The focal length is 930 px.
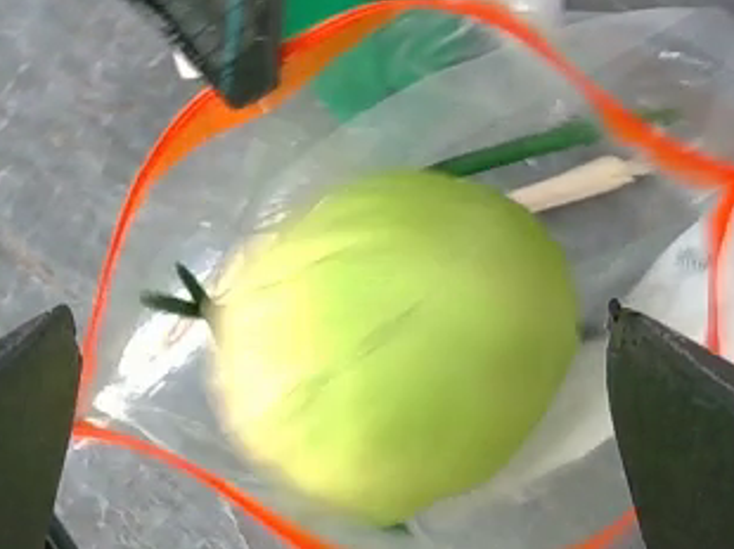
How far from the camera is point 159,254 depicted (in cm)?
22.8

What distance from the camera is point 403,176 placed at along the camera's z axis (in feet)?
0.728

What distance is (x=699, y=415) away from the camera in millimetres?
113

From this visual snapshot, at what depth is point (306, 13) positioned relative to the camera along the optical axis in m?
0.412

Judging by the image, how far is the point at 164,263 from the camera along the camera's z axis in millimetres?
229

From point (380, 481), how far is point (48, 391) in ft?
0.316

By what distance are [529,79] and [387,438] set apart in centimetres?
9.3

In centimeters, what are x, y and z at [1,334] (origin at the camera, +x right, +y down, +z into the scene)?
(-18.5, 3.0, 46.7)

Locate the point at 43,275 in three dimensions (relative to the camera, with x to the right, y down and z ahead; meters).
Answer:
(-0.163, 0.000, 0.465)

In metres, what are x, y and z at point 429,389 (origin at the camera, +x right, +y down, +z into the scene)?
(0.014, 0.025, 0.209)

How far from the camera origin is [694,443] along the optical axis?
11.5 cm

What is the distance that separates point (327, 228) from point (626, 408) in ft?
0.302

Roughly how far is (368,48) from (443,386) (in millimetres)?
81

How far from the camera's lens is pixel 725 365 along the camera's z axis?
117mm

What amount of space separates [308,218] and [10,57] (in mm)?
333

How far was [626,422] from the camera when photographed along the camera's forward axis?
142mm

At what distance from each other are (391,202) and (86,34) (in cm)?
31.9

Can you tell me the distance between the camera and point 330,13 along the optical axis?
1.348 ft
